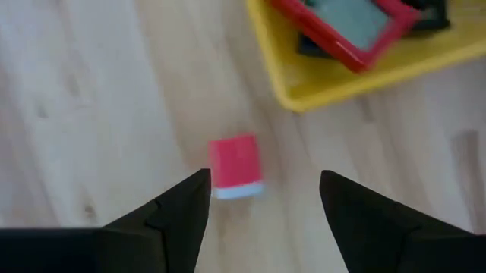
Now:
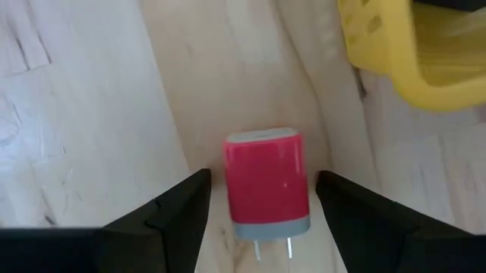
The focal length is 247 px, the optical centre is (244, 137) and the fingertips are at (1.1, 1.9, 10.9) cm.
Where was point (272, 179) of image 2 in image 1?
[240, 162]
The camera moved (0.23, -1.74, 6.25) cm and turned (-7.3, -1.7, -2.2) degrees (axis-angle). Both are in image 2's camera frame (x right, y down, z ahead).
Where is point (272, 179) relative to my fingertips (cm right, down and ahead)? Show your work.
Same point in image 1: (240, 162)
Lens distortion: small
Corrected for the turn = (240, 162) rotated by (7.3, 1.7, 2.2) degrees = (247, 130)
Disparity in y = 130 - 179 = -49 px
Pixels from centre = 130 - 137 = -7 px
Depth = (focal length * move down - pixels from centre * move ahead) / disparity = (247 * (-1.74) - (-7) * 6.25) / (-49) = (-429.78 - (-43.75)) / (-49) = -386.03 / (-49) = 7.9 cm
Right of the camera = (x - centre x) * depth / focal length = (272 - 244) * 7.9 / 247 = 0.9 cm
Down from the camera = (y - centre y) * depth / focal length = (179 - 137) * 7.9 / 247 = 1.3 cm
From the fingertips = (right, down, depth) - fingertips = (0.9, 1.3, 7.9) - (1.1, 1.9, 10.9) = (-0.2, -0.6, -3.0) cm
Would the fingertips close on that exact spot? maybe
